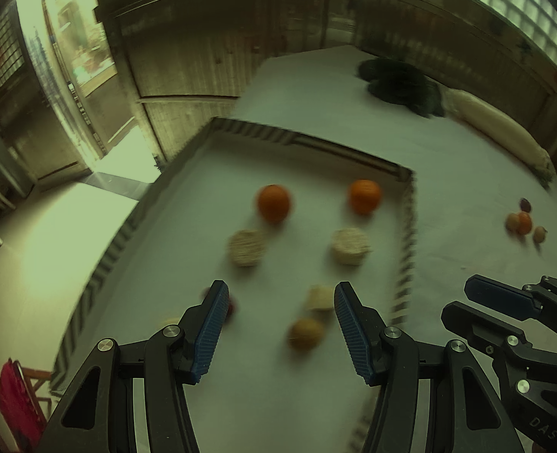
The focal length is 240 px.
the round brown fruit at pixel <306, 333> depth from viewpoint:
140 mm
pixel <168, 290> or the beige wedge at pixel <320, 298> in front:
the beige wedge at pixel <320, 298>
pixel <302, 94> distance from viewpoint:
331 mm
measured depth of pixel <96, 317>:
147 mm
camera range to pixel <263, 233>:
201 mm
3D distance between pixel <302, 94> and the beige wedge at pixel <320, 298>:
313 mm
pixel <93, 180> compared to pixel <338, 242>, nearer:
pixel <338, 242>
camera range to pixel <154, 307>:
165 mm
